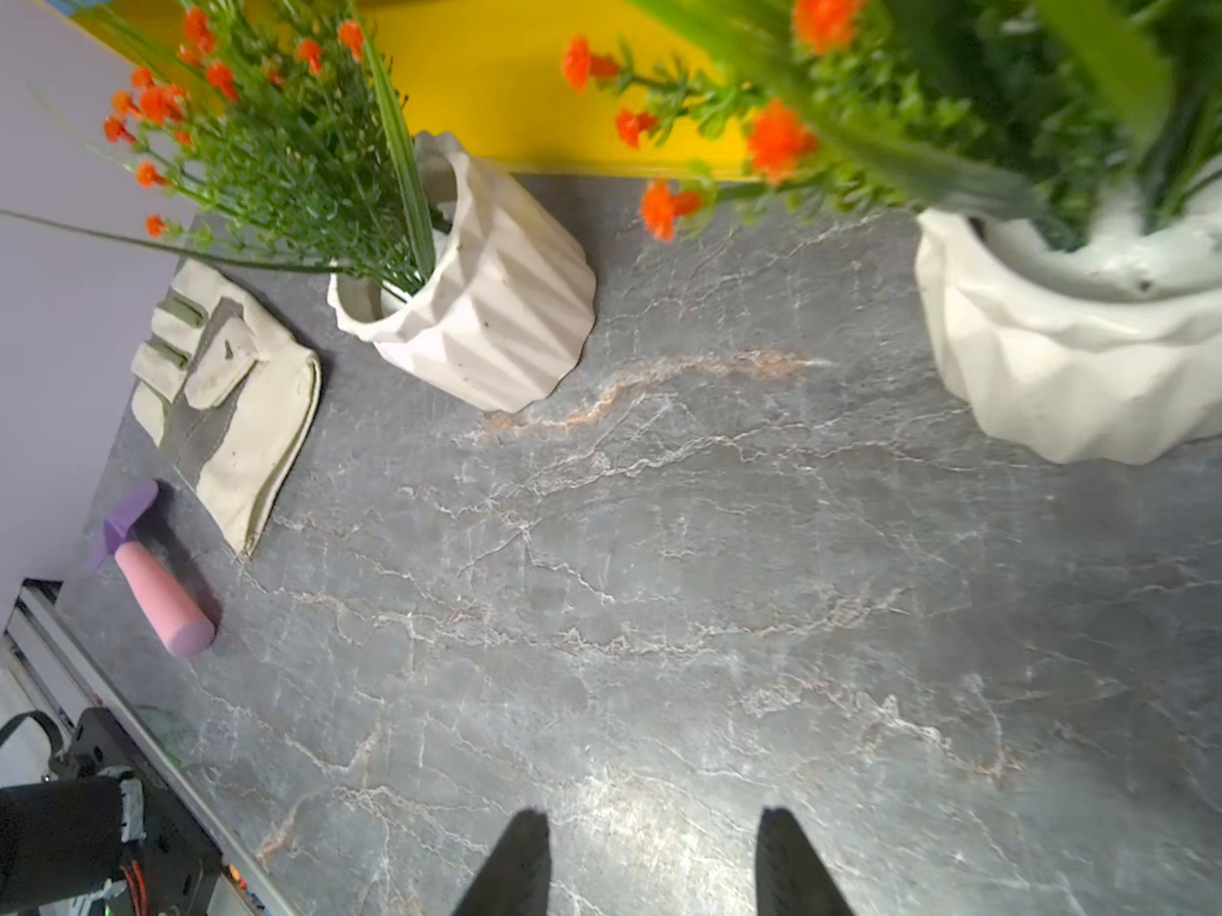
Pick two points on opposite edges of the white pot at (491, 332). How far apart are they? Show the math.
Physical size ≈ 8.3 cm
Opposite edges: (420, 378), (530, 195)
Size in the image = √((530 − 420)² + (378 − 195)²) = 214 px
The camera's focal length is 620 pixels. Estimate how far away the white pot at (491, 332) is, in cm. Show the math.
Distance from the camera = focal length × physical size / size in the image = 620 × 8.3 / 214 = 24.0 cm
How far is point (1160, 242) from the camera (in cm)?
13.2
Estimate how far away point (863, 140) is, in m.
0.079
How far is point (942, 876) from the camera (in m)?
0.179
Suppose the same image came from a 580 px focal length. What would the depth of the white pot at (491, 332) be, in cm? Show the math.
Distance from the camera = focal length × physical size / size in the image = 580 × 8.3 / 214 = 22.5 cm
